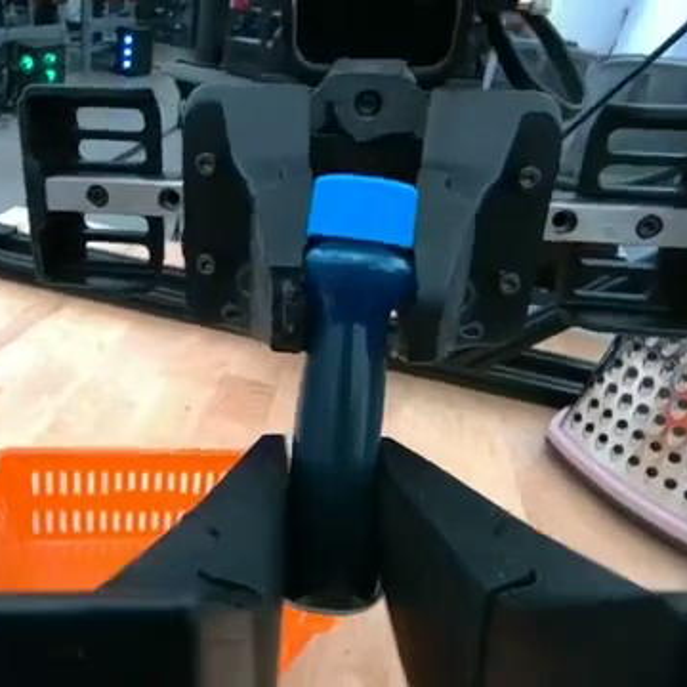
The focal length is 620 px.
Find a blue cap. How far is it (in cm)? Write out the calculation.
Location: (361, 207)
Endpoints: (312, 202), (414, 214)
Span in pixels = √((414 − 312)² + (214 − 202)²) = 103 px
Real span ≈ 1.7 cm
Distance from the camera = focal length × real span ÷ span in pixels = 620 × 1.7 ÷ 103 = 10.2 cm
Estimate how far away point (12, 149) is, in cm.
368.2
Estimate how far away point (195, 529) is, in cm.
7.1
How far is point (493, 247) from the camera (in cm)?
14.7
